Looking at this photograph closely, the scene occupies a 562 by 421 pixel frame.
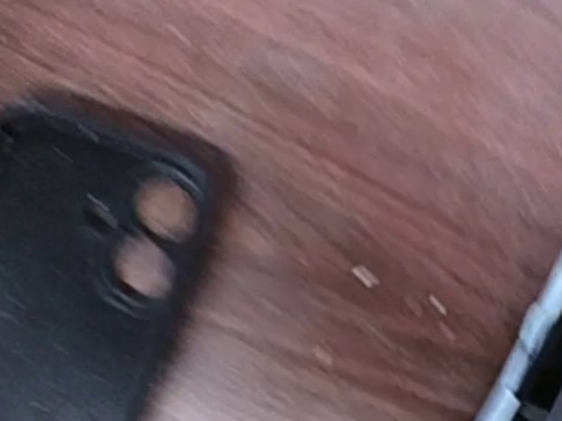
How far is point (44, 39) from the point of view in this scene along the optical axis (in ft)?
0.601

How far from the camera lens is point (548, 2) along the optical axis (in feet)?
0.577

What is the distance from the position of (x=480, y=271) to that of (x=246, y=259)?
6.6cm

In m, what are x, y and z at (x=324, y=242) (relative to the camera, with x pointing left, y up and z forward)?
(-0.012, -0.009, 0.171)

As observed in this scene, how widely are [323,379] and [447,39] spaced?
105 millimetres

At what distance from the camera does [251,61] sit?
17.8cm

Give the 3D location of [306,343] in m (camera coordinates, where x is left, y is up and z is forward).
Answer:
(-0.007, -0.036, 0.168)

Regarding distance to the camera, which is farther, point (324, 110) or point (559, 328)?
point (324, 110)

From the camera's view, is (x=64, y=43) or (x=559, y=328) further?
(x=64, y=43)

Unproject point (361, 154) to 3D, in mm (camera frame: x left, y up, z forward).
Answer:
(-22, 16, 173)

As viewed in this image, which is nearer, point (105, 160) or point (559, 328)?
point (559, 328)

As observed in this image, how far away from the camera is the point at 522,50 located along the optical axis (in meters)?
0.174

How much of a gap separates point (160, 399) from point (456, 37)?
0.447ft

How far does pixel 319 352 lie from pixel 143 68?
0.319ft

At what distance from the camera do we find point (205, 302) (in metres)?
0.171

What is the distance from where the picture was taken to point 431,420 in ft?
0.537

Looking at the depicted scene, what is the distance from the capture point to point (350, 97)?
175 millimetres

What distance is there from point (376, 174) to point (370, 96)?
2.3cm

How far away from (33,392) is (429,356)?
0.115 metres

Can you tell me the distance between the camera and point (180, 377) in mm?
169

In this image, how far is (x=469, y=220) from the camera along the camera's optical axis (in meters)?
0.169
